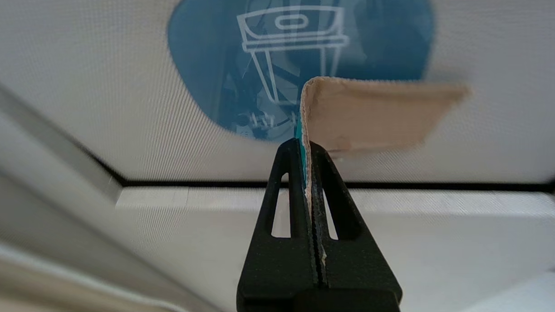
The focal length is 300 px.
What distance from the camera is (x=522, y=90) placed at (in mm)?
122

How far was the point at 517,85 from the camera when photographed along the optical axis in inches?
4.71

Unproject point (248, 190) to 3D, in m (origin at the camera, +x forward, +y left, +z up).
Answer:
(0.205, 0.020, -0.024)

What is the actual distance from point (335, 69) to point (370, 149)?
5.9 cm

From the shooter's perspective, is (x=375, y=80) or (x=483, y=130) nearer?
(x=375, y=80)

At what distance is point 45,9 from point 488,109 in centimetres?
17.6

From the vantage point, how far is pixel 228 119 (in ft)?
0.46

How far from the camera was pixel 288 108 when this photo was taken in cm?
13.2

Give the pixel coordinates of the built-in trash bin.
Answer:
(76,86)

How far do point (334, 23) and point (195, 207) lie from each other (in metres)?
0.15

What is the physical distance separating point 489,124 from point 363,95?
0.230 ft

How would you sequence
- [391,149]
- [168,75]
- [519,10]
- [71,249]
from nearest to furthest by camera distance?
[519,10] < [168,75] < [391,149] < [71,249]

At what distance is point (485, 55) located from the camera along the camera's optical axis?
108mm

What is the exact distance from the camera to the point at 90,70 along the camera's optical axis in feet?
0.38

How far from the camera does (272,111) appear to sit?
133mm

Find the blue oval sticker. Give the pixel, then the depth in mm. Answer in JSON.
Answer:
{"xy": [212, 63], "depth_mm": 112}

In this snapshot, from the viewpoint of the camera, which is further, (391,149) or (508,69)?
(391,149)

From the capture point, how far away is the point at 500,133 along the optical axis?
14.6 centimetres

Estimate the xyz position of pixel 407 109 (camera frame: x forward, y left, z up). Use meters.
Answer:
(0.128, -0.056, 0.020)
